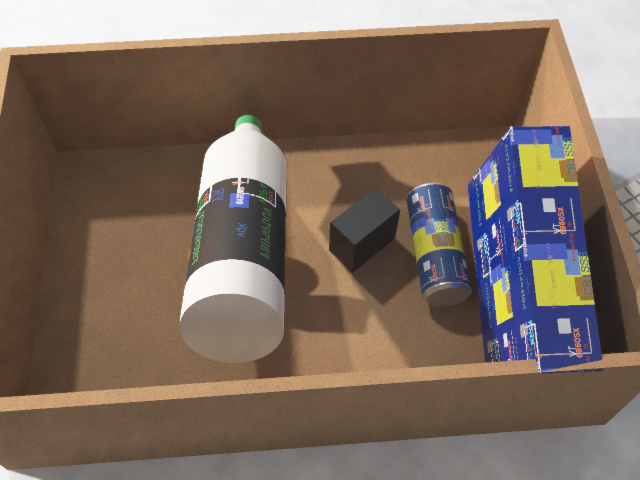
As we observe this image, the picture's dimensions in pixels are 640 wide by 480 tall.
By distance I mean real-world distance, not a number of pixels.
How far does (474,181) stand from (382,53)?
17.6 cm

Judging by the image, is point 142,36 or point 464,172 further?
point 142,36

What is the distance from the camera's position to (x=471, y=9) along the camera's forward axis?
3.558 feet

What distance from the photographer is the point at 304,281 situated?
33.79 inches

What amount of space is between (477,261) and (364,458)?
23.3 centimetres

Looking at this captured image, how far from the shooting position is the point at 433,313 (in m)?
0.839

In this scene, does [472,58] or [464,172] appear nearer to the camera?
[472,58]

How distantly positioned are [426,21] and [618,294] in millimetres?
528

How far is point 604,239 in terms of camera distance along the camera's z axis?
0.725m

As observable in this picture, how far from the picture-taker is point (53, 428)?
0.655 m

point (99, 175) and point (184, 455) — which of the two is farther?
point (99, 175)

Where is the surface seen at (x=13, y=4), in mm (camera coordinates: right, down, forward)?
(-434, -333, 1083)

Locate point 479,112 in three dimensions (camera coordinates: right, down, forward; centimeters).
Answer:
(19.7, -15.8, 94.6)

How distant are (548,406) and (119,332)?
0.447 metres

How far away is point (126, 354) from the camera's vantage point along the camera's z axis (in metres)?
0.812

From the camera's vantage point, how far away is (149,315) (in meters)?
0.836

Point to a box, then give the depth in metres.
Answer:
(533,253), 0.656 metres

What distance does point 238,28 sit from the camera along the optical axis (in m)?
1.062
